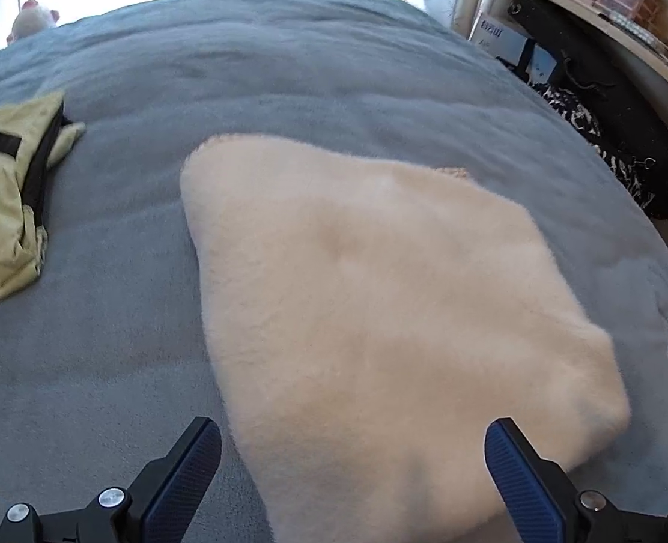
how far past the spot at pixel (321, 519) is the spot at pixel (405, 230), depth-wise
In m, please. 0.114 metres
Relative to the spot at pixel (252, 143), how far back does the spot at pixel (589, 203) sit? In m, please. 0.183 metres
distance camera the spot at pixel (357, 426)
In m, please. 0.161 metres
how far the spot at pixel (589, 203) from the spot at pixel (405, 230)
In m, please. 0.400 metres
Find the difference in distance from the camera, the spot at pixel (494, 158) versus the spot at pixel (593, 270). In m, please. 0.088 metres
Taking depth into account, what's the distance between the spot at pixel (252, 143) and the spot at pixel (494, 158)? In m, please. 0.342 metres
